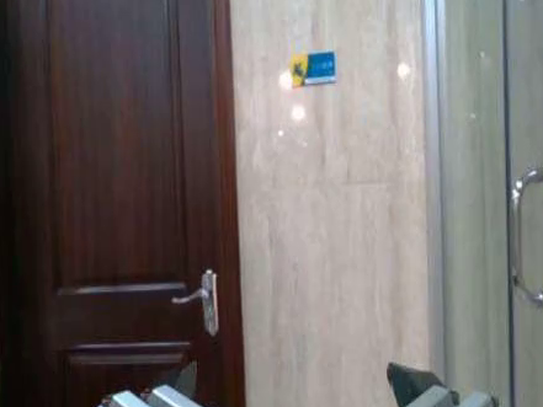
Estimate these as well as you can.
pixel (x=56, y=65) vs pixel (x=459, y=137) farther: Pixel (x=56, y=65).
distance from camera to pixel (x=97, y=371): 1.2 metres.
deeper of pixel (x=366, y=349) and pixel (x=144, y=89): Pixel (x=144, y=89).
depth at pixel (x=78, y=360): 1.2 metres.
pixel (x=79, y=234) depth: 1.2 metres.
